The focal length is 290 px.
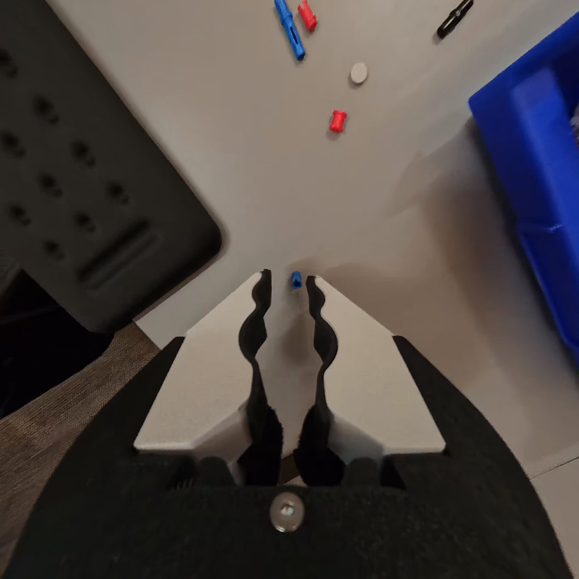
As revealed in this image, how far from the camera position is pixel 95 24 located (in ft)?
0.485

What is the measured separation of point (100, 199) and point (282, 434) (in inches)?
7.24

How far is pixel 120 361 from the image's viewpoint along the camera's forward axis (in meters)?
0.974

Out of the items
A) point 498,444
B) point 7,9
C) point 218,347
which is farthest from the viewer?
point 7,9

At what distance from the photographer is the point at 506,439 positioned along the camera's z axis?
20.9 centimetres

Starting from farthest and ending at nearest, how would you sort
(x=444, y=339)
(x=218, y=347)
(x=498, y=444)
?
(x=444, y=339), (x=218, y=347), (x=498, y=444)

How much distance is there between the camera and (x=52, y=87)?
0.450 feet

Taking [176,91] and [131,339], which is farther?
[131,339]

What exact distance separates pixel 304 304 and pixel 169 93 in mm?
130

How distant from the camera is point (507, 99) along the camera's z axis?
0.370 ft

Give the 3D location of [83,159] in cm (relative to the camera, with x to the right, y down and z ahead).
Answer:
(-9.7, -6.0, 14.4)

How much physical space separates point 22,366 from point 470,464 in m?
0.604

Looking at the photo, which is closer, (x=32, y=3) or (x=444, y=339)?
(x=32, y=3)

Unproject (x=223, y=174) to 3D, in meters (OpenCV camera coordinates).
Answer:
(-0.035, -0.061, 0.164)

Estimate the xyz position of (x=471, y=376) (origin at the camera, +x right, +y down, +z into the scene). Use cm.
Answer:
(12.5, 6.0, 19.6)

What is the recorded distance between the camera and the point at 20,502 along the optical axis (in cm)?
113.5

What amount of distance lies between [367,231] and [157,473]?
152 millimetres

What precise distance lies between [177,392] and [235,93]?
0.148 m

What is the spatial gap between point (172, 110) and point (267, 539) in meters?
0.181

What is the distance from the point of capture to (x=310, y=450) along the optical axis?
0.210 m

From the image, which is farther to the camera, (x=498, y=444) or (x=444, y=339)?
(x=444, y=339)

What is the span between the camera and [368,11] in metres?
0.146

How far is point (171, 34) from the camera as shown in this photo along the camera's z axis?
5.85 inches
